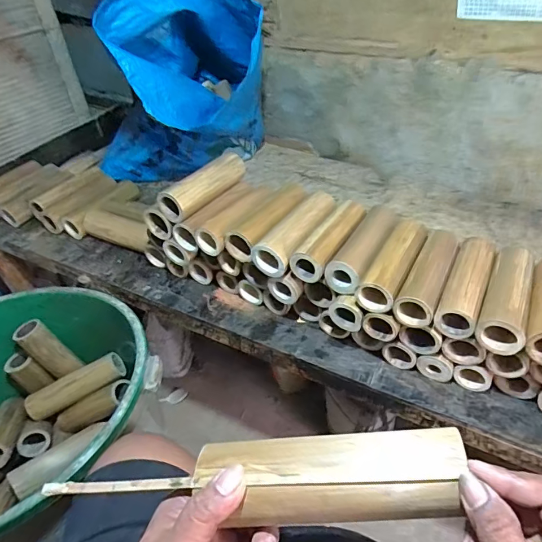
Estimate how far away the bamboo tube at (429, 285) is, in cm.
61.8
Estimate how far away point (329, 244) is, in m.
0.648
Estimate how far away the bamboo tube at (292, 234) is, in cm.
69.3
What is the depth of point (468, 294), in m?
0.582
